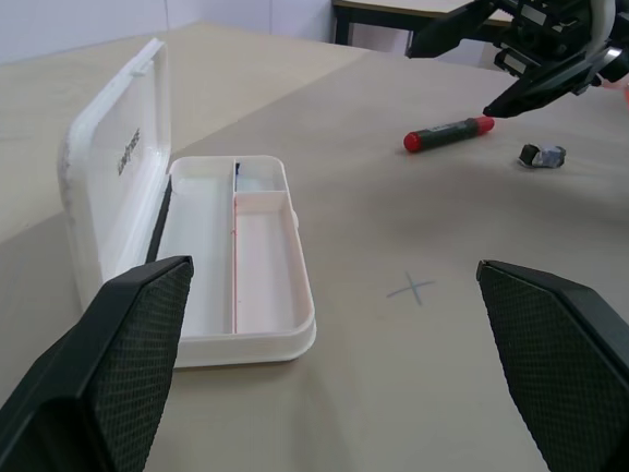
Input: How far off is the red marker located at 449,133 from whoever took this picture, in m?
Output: 0.419m.
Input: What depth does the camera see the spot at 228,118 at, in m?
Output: 0.454m.
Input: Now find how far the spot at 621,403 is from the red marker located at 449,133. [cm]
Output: 39.0cm.
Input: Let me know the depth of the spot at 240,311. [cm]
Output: 21.8cm.
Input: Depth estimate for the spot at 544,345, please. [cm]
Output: 7.5cm.
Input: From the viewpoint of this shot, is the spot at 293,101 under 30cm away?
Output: No.
